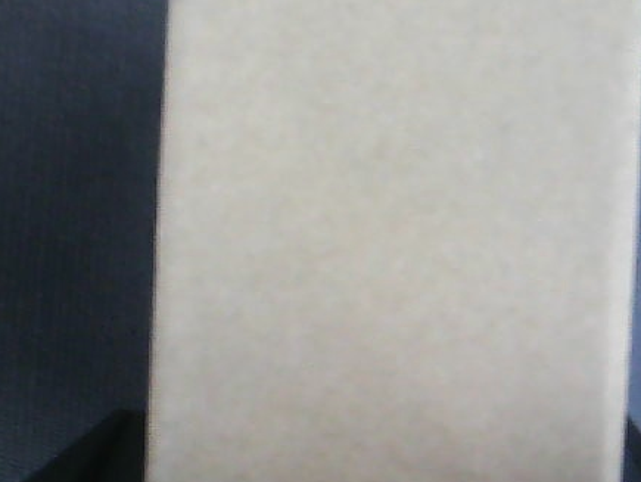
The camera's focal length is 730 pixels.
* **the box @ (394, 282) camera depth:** 73 mm
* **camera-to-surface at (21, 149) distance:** 230 mm
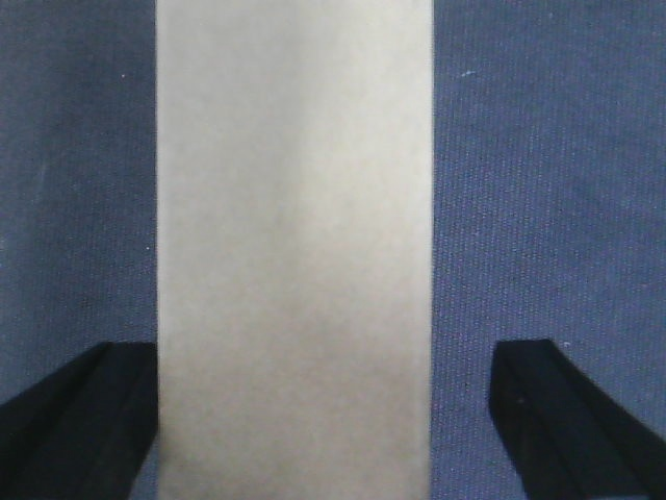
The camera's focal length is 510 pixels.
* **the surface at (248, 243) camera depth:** 93 mm
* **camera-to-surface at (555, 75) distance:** 243 mm
